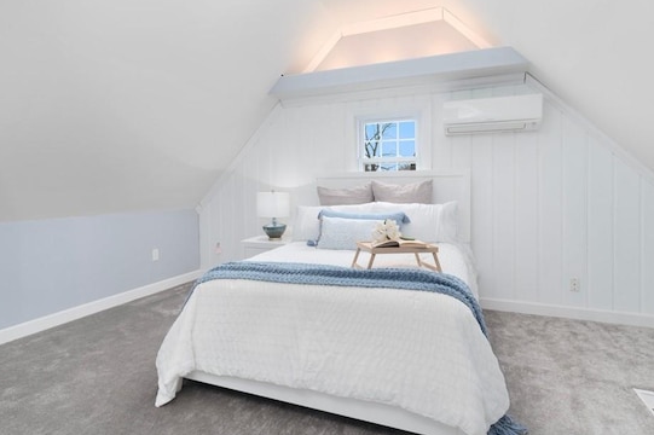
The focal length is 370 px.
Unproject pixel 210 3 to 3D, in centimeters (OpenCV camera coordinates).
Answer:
(-77, -143, 235)

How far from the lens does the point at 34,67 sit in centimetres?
185

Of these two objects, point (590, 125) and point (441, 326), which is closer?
point (441, 326)

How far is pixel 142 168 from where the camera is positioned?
312 centimetres

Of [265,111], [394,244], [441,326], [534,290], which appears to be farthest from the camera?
[265,111]

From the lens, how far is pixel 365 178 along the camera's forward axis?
3569 millimetres

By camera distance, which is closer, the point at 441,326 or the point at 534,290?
the point at 441,326

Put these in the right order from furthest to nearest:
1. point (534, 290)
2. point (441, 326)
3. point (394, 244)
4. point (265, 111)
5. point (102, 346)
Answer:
1. point (265, 111)
2. point (534, 290)
3. point (102, 346)
4. point (394, 244)
5. point (441, 326)

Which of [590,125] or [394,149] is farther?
[394,149]

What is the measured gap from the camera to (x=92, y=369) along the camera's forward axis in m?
2.14

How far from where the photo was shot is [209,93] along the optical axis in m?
3.03

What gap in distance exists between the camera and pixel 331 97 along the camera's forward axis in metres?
3.67

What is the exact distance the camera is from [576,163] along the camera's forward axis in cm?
297

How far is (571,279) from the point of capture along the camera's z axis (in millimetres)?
3028

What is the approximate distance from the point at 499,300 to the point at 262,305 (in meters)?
2.34

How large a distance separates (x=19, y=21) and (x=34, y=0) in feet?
0.40

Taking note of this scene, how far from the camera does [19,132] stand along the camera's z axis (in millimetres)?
2078

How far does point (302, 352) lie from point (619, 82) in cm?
214

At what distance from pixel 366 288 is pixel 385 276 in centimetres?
13

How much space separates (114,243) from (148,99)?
1.46m

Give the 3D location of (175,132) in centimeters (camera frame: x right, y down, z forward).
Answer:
(-130, -74, 309)

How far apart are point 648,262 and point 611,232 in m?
0.31

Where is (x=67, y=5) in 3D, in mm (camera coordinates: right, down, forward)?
(-1292, -1055, 1741)
